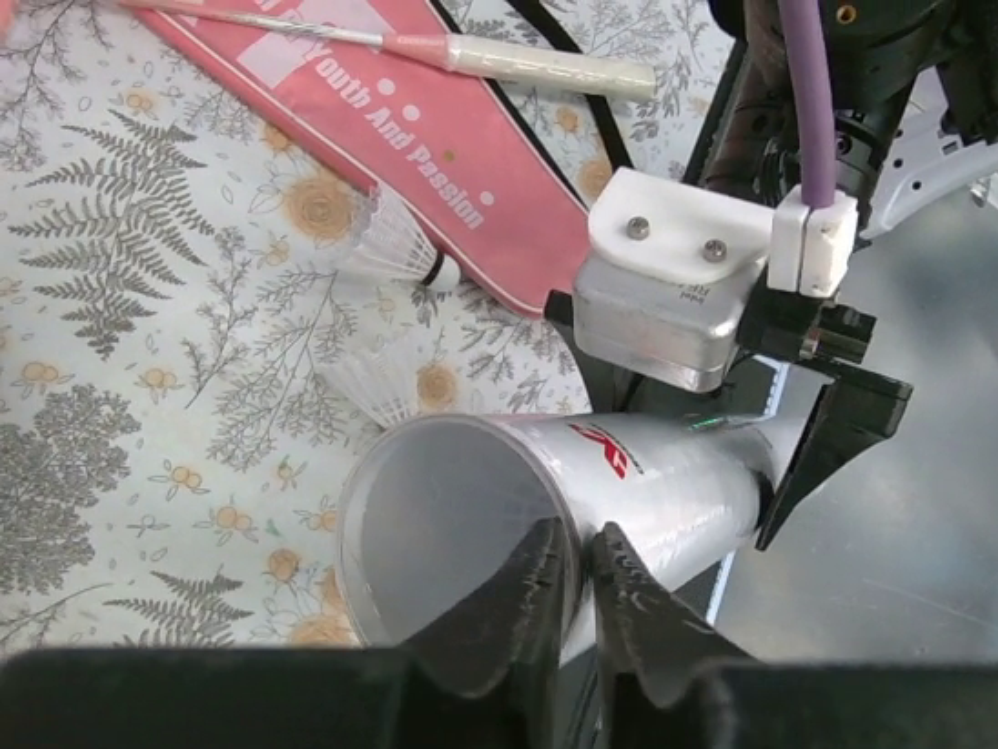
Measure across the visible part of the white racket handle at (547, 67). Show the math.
Real size ≈ 16.2 cm
Edges: (448, 51), (655, 85)
Size in the image = √((655 − 448)² + (85 − 51)²) = 210 px
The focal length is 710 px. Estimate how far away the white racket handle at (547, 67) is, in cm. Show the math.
Distance from the camera = focal length × real size ÷ size in the image = 710 × 16.2 ÷ 210 = 54.8 cm
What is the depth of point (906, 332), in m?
0.69
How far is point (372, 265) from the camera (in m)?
0.46
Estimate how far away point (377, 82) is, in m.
0.49
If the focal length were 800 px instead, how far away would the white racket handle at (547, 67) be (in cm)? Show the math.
Distance from the camera = focal length × real size ÷ size in the image = 800 × 16.2 ÷ 210 = 61.7 cm
